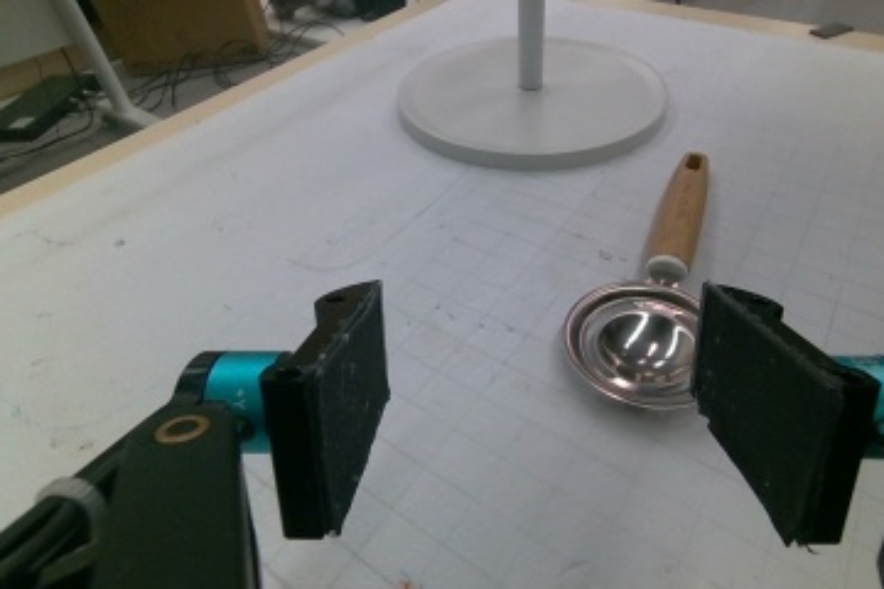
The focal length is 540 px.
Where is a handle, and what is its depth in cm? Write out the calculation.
Location: (681, 207)
Opposite edges: (657, 211), (700, 222)
Apparent size = sqrt((700 - 657)^2 + (222 - 211)^2) = 44 px
Actual size ≈ 2.3 cm
Distance from the camera = focal length * actual size / apparent size = 540 * 2.3 / 44 = 28.2 cm
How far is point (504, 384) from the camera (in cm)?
23.4
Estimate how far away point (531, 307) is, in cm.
26.6
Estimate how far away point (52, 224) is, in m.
0.33
